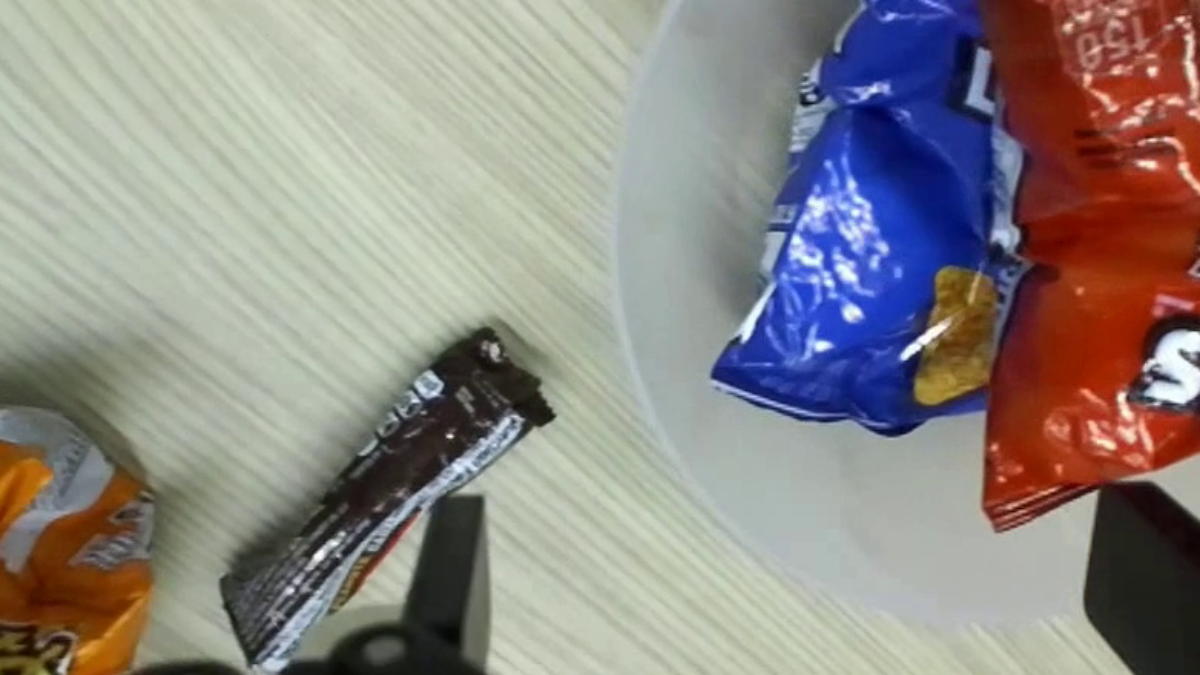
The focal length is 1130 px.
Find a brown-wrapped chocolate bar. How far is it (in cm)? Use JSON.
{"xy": [387, 480], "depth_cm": 33.6}
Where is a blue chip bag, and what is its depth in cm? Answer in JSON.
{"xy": [893, 221], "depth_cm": 27.1}
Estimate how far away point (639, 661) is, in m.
0.389
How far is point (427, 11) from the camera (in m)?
0.312
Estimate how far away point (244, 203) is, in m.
0.327
